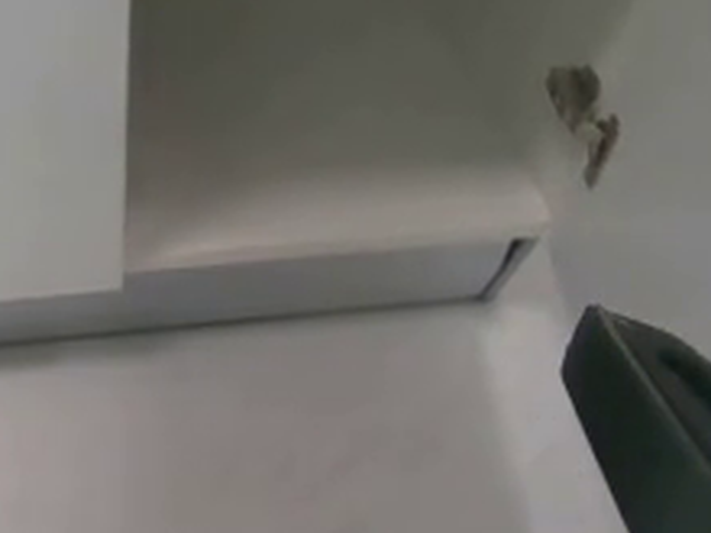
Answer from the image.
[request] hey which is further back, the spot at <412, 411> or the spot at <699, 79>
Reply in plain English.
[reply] The spot at <412, 411> is the more distant one.
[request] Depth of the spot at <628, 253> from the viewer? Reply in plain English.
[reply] About 89.1 cm.
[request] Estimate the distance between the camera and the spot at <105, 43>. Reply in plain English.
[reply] 69.0 cm or so.
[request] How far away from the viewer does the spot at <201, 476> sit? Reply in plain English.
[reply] 85.9 cm from the camera.
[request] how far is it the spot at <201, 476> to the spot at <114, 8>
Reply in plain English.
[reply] About 38.3 cm, straight-line.
